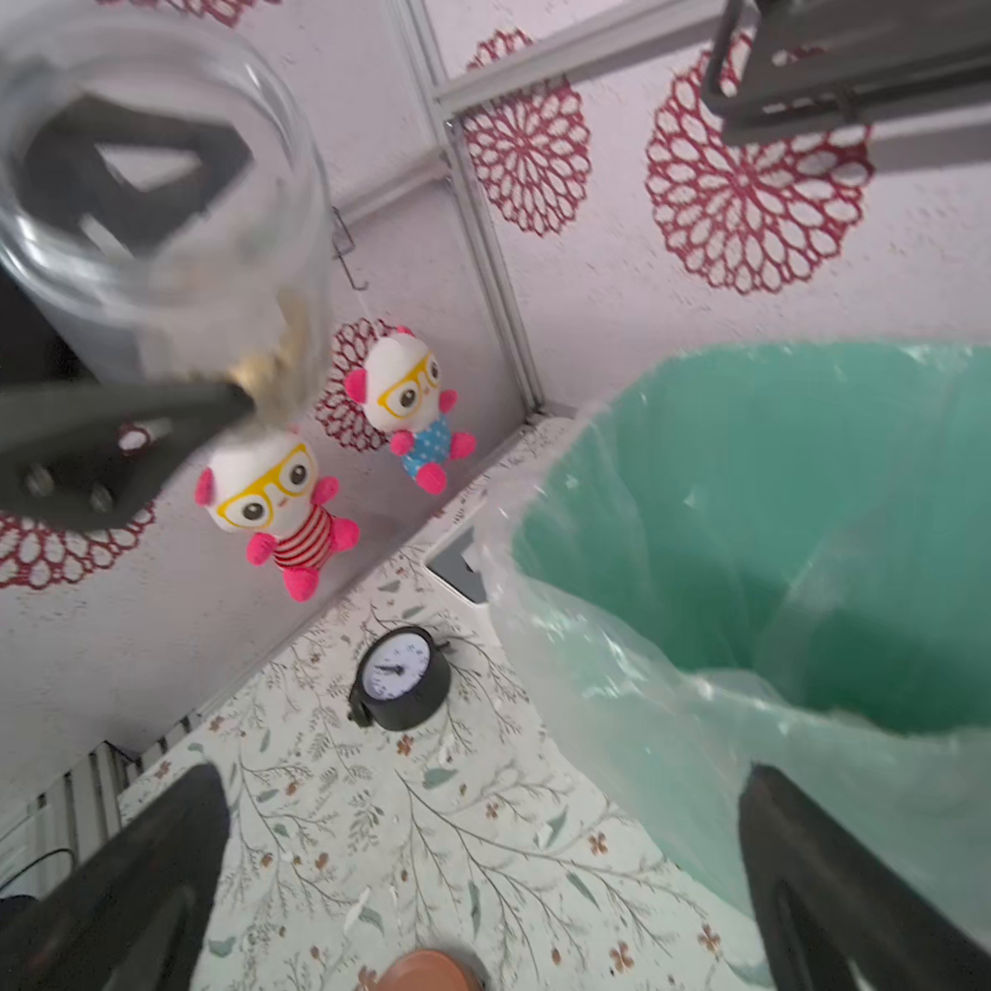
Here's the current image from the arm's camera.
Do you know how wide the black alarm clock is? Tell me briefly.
Just about 94 millimeters.
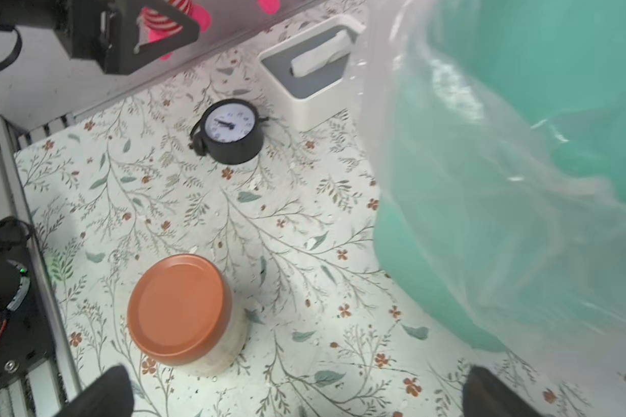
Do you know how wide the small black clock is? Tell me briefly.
Just about 96 millimeters.
